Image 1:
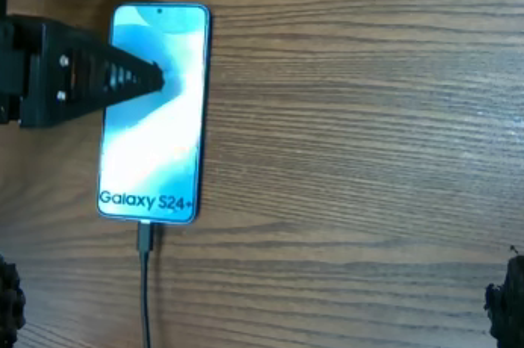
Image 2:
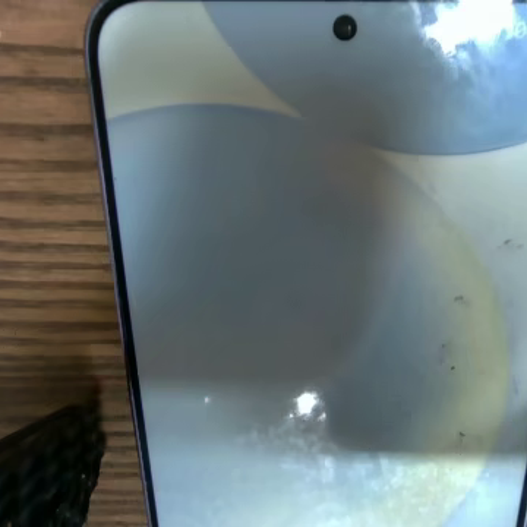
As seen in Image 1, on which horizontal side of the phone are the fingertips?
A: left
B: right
B: right
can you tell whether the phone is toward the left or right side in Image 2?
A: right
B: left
A: right
